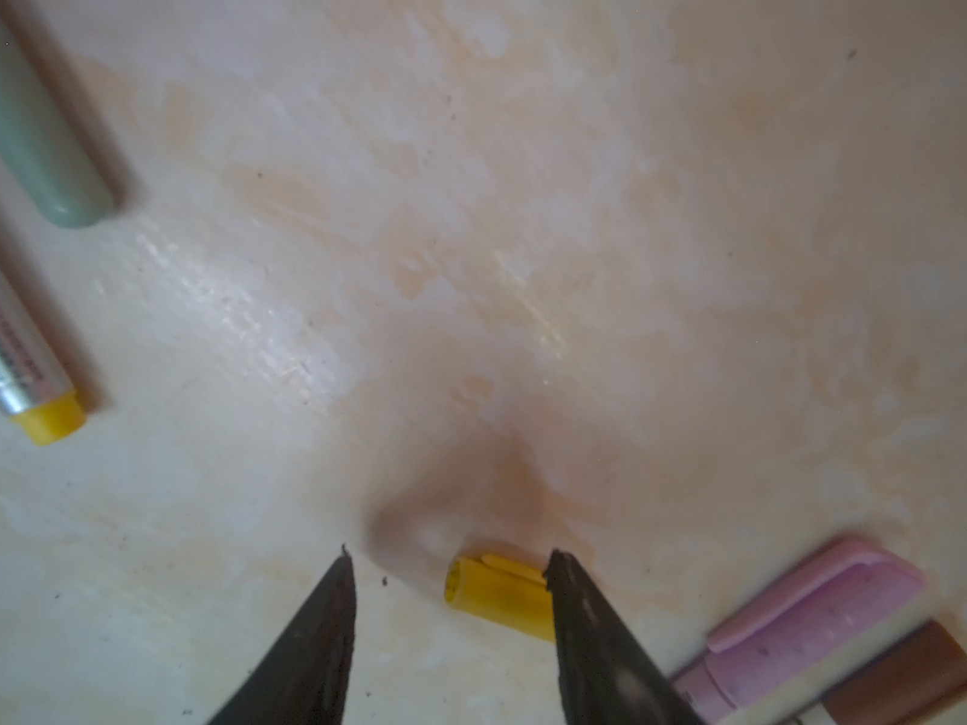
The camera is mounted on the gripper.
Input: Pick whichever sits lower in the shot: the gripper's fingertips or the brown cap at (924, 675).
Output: the brown cap at (924, 675)
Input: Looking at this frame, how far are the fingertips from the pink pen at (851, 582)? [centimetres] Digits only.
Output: 10.7
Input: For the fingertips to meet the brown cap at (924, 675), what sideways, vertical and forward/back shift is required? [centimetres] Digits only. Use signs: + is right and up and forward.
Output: [14.1, -4.9, 0.3]
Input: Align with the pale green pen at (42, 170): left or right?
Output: left
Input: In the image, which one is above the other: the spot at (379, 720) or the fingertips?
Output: the fingertips
